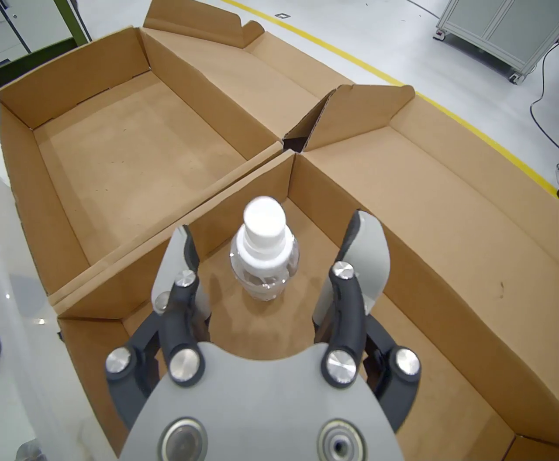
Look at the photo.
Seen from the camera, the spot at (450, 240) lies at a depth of 0.166 m.
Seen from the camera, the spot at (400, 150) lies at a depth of 0.252 m.
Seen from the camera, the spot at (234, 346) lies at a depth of 0.178 m.
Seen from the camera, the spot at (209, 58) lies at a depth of 0.276 m.
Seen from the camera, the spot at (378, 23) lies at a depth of 1.903 m.
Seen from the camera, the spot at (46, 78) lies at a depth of 0.258 m.
